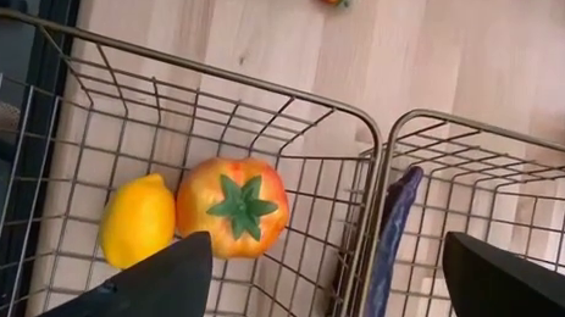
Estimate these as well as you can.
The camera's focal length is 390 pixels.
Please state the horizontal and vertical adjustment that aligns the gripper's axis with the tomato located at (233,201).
left by 5.2 cm, down by 4.9 cm

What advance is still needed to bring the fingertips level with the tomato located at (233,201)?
15.5 cm

